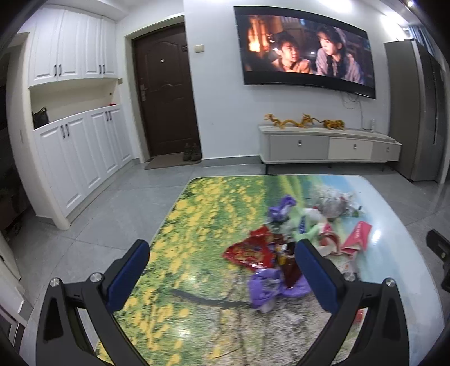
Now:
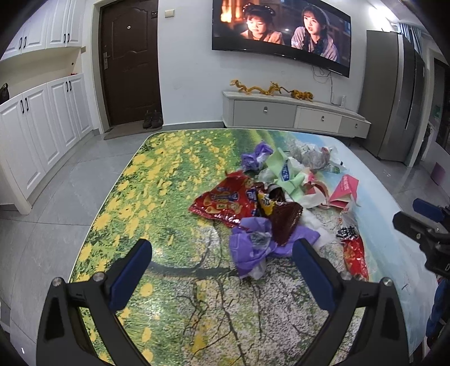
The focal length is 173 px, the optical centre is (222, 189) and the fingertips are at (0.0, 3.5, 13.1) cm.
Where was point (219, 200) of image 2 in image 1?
[246, 249]
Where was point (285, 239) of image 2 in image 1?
[292, 284]
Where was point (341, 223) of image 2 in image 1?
[347, 269]
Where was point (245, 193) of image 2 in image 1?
[266, 246]
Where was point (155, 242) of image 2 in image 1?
[194, 279]
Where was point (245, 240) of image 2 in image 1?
[258, 285]
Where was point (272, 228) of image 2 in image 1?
[283, 275]
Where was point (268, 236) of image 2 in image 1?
[277, 282]
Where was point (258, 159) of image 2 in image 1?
[283, 211]
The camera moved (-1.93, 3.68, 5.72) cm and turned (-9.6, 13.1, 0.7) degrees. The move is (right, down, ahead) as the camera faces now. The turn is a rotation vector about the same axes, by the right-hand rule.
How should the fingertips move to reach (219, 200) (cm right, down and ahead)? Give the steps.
Match in image 1: (246, 249)
Lens distortion: too large to triangulate
Depth by eye ≈ 22.0 cm
Right of the camera = (x - centre x) * depth / focal length = (219 - 222) * 22.0 / 173 = -0.4 cm
Down from the camera = (y - centre y) * depth / focal length = (200 - 189) * 22.0 / 173 = 1.4 cm
From the fingertips = (right, down, depth) - fingertips = (-0.4, 1.4, 22.0) - (0.0, 3.5, 13.1) = (-0.4, -2.1, 8.9) cm
If I closed now, would that point be between the fingertips? no
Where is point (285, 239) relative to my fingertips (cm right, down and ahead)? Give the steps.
Match in image 1: (292, 284)
Lens distortion: too large to triangulate
Depth by eye ≈ 16.7 cm
Right of the camera ≈ 6.6 cm
Down from the camera ≈ 5.2 cm
From the fingertips = (right, down, depth) - fingertips = (6.6, 5.2, 16.7) - (0.0, 3.5, 13.1) = (6.6, 1.7, 3.6) cm
If I closed now, would that point be between the fingertips? no
